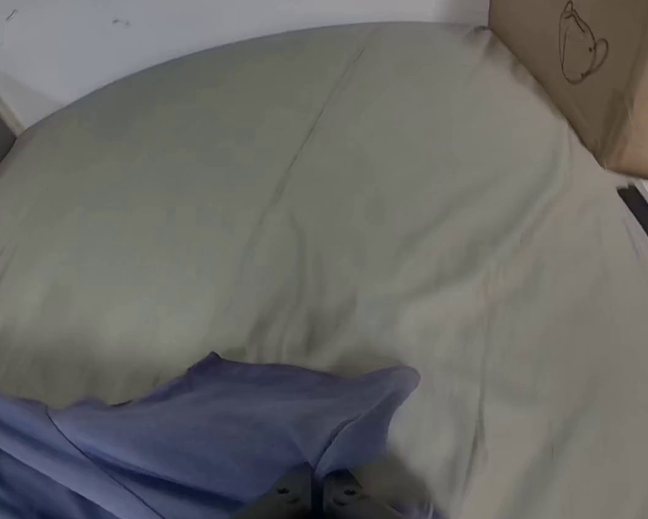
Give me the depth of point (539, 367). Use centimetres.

Roughly 22.4 centimetres from the viewpoint.

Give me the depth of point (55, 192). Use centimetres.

Roughly 50.3 centimetres from the viewpoint.

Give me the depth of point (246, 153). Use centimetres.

Roughly 43.2 centimetres from the viewpoint.

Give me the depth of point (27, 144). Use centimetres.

Roughly 78.4 centimetres from the viewpoint.

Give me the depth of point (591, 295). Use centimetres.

Roughly 25.2 centimetres from the viewpoint.

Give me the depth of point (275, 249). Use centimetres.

Roughly 32.4 centimetres from the viewpoint.

